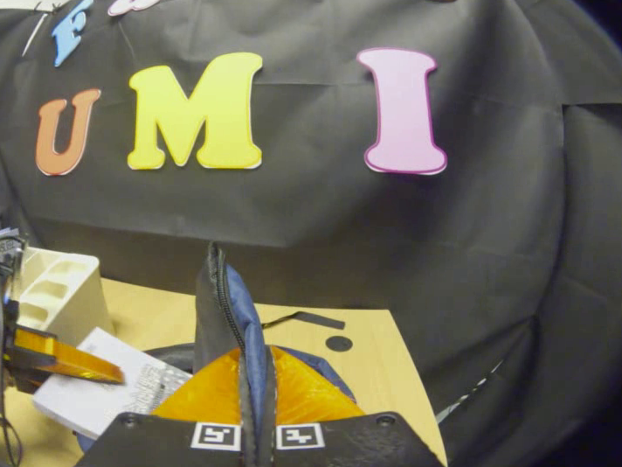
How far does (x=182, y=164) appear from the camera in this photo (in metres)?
0.60

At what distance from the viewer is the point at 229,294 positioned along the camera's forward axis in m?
0.15

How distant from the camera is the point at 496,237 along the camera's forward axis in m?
0.54

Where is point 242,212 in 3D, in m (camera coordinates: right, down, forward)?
(-0.145, -0.054, 0.604)

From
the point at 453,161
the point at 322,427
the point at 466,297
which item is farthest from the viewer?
the point at 466,297

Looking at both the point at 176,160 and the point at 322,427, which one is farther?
the point at 176,160

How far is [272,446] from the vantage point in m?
0.06

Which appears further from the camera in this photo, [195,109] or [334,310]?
[334,310]

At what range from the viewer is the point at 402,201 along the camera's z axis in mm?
561

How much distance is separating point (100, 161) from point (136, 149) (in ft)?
0.46

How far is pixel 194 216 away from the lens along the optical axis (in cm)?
61.7

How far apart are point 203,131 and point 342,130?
301 mm

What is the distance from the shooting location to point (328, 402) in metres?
0.09

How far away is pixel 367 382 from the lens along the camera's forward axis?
44.3 cm

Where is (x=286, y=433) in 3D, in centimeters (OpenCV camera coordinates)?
(-0.3, 6.3, 6.2)

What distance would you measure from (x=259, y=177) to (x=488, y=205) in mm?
500

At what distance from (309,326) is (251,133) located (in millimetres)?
493

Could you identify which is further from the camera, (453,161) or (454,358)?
(454,358)

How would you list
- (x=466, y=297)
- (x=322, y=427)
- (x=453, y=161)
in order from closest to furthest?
(x=322, y=427) < (x=453, y=161) < (x=466, y=297)

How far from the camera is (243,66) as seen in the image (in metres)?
0.53

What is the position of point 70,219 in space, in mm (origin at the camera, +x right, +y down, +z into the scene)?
(-722, -59, 648)

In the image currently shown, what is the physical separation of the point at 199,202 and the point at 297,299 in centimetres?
34.6

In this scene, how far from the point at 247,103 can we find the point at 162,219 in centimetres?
37.0
